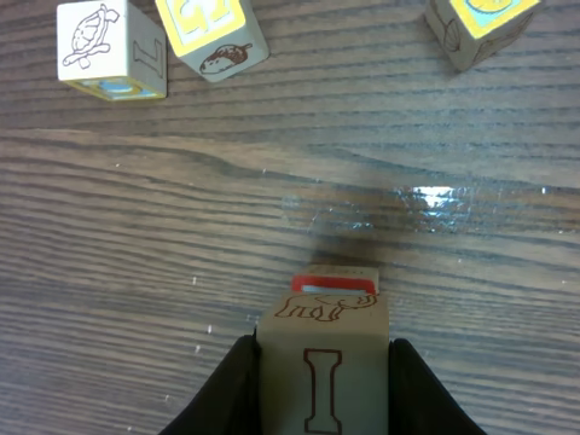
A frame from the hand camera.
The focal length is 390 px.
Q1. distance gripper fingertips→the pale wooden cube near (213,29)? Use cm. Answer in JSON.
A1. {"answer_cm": 12.4}

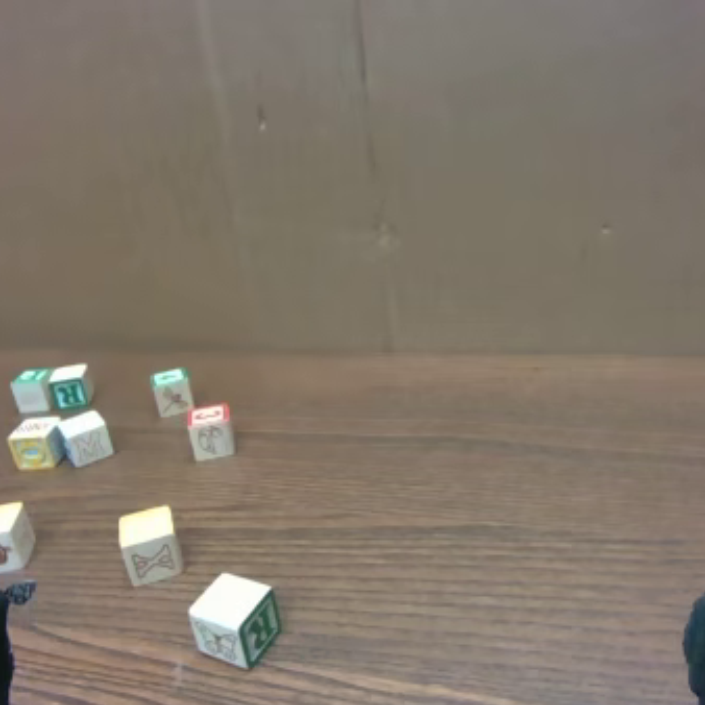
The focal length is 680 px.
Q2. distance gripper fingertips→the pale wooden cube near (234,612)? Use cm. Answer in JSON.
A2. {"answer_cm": 24.5}

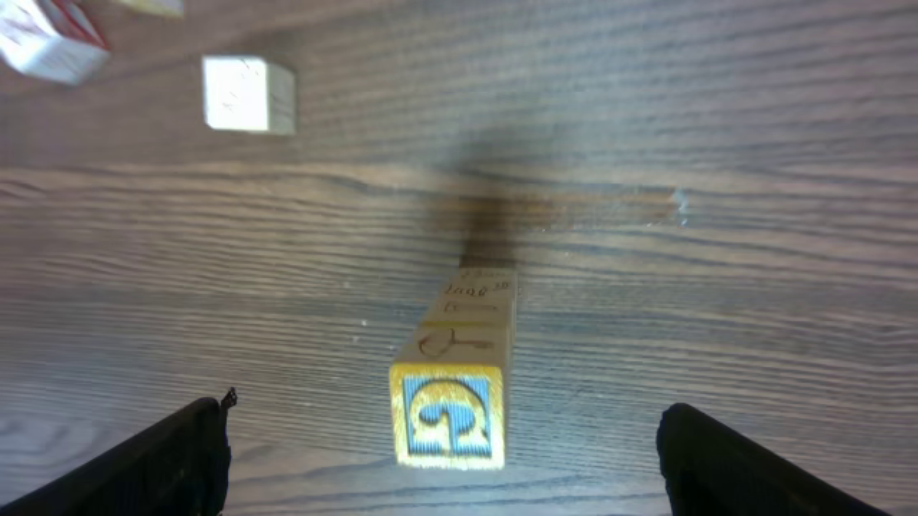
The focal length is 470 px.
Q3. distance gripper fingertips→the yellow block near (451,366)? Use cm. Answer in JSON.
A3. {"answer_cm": 2.5}

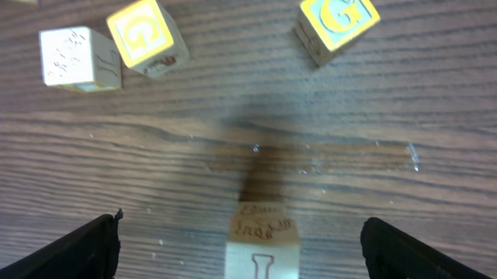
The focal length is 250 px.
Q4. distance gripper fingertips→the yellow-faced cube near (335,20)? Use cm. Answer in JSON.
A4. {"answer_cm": 10.8}

